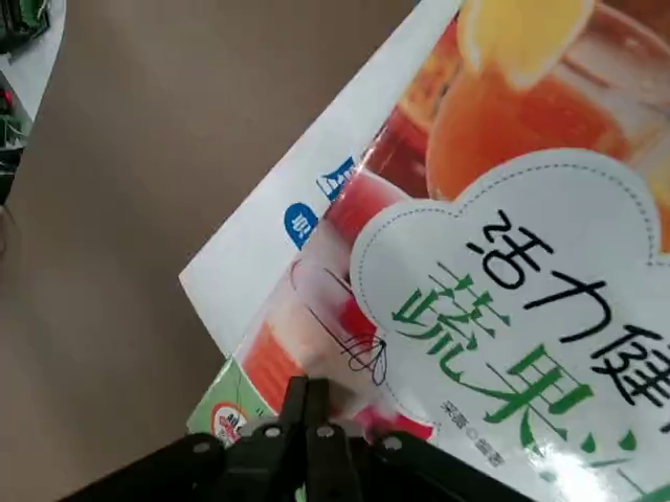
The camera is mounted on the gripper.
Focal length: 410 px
> Could you estimate how far the surface at column 510, row 174 is from the camera? Report lengths in millimetres.
109 mm
> Could you estimate how far the surface at column 264, row 442 is from the camera? Report lengths in millimetres.
104 mm
> Could you estimate how far the surface at column 483, row 229 is from the camera? Report lengths in millimetres.
115 mm
